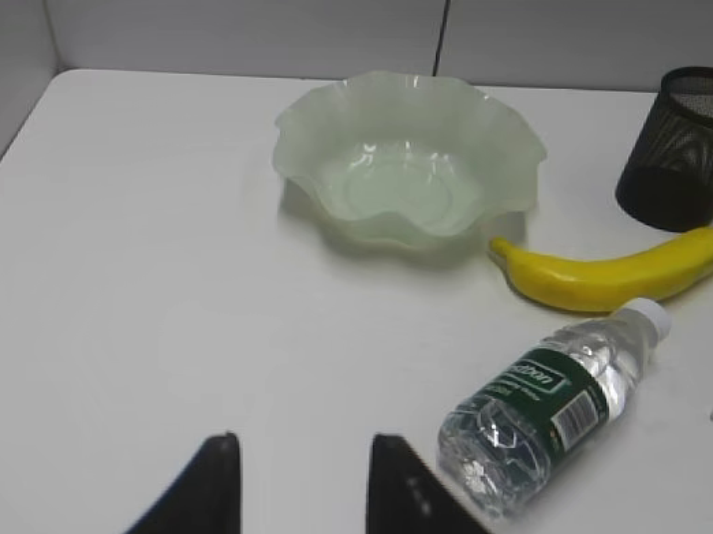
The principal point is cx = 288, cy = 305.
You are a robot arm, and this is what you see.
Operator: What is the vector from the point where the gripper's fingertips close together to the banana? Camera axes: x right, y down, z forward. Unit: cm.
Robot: (26.0, -5.8, 35.2)
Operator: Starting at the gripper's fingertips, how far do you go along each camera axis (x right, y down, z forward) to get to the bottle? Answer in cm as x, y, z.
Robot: (10.3, 3.0, 20.4)
